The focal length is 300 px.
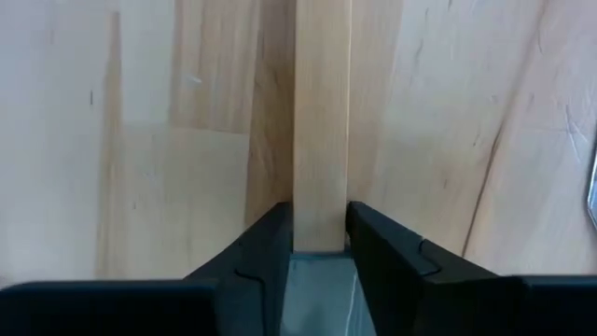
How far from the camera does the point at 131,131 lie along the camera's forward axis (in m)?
0.101

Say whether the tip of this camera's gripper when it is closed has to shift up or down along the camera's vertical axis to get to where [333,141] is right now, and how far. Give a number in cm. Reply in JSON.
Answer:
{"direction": "up", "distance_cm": 2.6}

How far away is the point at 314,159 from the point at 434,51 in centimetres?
4.9

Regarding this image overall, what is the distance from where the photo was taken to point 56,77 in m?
0.097

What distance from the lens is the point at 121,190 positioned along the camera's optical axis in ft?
0.348

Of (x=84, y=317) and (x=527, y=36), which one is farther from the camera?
(x=527, y=36)

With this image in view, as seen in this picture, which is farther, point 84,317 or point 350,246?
point 350,246

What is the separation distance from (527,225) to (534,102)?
43 millimetres

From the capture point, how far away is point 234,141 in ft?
0.330

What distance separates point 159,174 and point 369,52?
79mm

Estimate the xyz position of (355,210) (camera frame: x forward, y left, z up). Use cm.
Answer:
(9.8, -1.9, -1.5)

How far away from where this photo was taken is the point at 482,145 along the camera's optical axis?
0.324ft

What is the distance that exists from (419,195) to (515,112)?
0.130ft

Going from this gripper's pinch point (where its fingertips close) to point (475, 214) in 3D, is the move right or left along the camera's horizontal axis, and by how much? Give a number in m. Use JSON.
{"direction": "right", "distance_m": 0.052}

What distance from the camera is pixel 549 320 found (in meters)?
0.036

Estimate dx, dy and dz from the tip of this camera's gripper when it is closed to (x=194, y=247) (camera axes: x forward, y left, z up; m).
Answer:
(0.002, 0.048, -0.012)

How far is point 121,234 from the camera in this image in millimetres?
111

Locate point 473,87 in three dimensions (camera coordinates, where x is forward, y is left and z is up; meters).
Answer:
(0.094, -0.055, 0.024)

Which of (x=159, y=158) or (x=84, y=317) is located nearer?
(x=84, y=317)

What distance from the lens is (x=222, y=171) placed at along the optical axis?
103mm

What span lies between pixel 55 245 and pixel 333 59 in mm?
121

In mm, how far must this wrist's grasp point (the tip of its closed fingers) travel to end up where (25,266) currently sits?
116

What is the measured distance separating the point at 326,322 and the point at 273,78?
89 mm

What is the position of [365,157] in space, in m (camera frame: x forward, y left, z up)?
(0.101, -0.023, 0.003)

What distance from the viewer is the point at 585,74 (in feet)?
0.303
